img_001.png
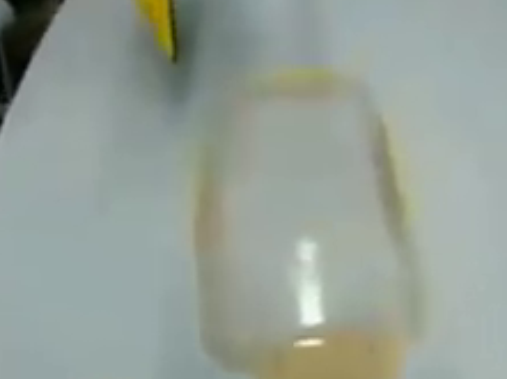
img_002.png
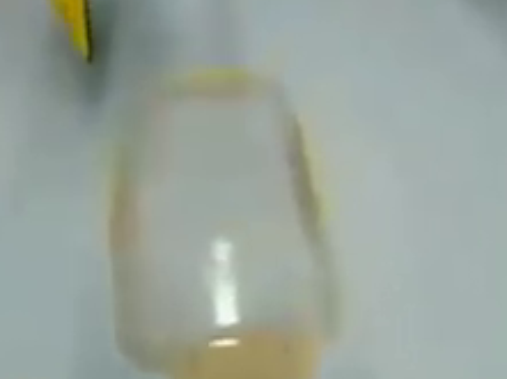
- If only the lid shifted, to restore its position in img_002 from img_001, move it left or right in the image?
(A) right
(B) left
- B
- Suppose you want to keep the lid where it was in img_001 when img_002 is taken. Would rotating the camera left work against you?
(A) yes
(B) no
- B
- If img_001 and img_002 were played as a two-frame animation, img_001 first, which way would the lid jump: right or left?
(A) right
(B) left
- B
